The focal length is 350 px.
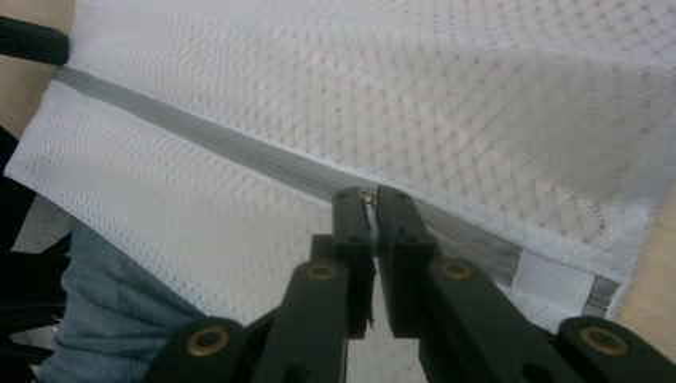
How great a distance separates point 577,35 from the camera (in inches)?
5.28

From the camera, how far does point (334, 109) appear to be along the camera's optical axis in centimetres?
17.6

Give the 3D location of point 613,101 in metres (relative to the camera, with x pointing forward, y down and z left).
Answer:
(0.126, -0.033, -0.101)

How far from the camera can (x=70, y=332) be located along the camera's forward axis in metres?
0.298

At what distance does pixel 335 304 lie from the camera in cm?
6.1

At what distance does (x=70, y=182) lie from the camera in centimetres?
25.4

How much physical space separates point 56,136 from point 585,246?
347 millimetres

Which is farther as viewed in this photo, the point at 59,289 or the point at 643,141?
the point at 59,289

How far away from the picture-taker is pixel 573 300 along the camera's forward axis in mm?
106

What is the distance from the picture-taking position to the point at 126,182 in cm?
23.0

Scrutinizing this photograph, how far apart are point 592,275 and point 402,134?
3.51 inches

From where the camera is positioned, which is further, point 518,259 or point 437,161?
point 437,161

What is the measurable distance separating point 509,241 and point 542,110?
5.5 cm

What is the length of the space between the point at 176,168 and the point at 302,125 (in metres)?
0.088

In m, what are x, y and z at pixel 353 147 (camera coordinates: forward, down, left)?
(0.170, -0.021, -0.008)

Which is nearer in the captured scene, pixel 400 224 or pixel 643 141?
pixel 400 224

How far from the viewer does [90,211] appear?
243mm

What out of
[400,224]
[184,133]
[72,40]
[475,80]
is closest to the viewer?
[400,224]

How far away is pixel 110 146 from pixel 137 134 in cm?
2.5

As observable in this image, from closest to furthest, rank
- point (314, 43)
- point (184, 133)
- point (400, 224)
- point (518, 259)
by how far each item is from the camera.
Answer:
1. point (400, 224)
2. point (518, 259)
3. point (314, 43)
4. point (184, 133)

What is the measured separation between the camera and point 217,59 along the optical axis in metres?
0.212

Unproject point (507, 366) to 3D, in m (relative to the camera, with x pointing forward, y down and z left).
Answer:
(0.047, 0.024, -0.023)

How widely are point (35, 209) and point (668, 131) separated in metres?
1.904
